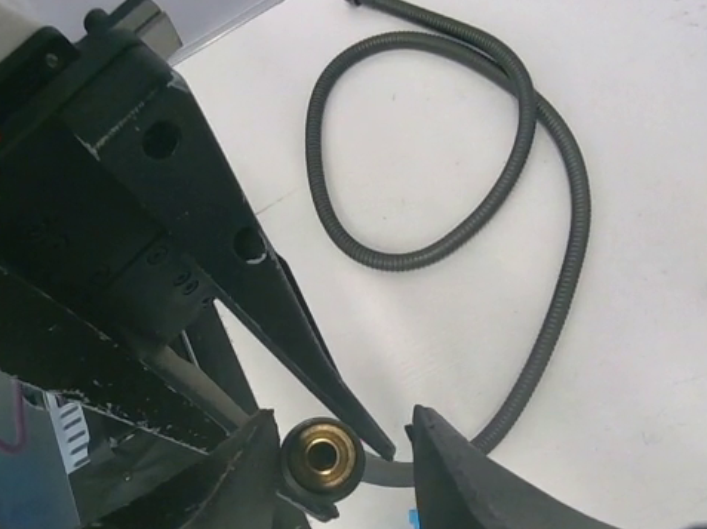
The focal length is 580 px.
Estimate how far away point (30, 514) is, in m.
0.458
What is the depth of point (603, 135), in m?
0.444
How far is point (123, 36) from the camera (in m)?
0.106
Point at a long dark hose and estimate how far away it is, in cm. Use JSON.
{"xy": [461, 43], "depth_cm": 49.0}
